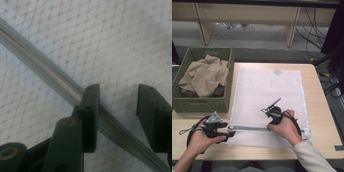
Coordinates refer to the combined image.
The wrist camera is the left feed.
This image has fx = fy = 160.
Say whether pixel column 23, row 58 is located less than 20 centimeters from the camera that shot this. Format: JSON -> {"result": true}
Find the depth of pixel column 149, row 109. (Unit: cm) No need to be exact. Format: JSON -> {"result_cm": 7}
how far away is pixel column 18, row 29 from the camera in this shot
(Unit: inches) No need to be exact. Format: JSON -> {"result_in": 5}
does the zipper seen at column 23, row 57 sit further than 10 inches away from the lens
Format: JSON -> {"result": false}
